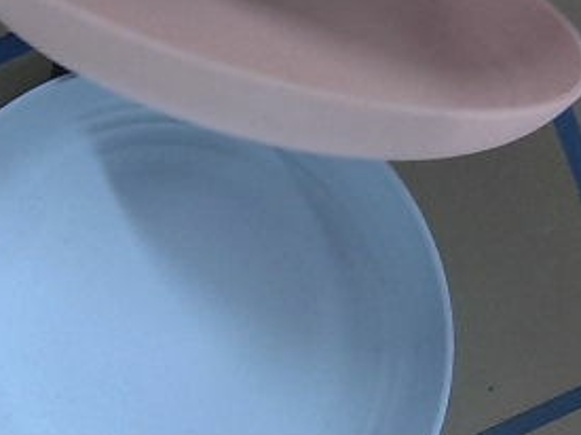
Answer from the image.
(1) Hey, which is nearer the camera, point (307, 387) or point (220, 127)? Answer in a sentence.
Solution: Pretty sure it's point (220, 127).
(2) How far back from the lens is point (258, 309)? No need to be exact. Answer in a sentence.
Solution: Point (258, 309) sits about 39 centimeters away.
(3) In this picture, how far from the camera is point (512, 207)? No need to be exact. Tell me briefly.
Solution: Looks like 42 centimeters.
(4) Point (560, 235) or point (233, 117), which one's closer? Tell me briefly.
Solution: Point (233, 117), I think.
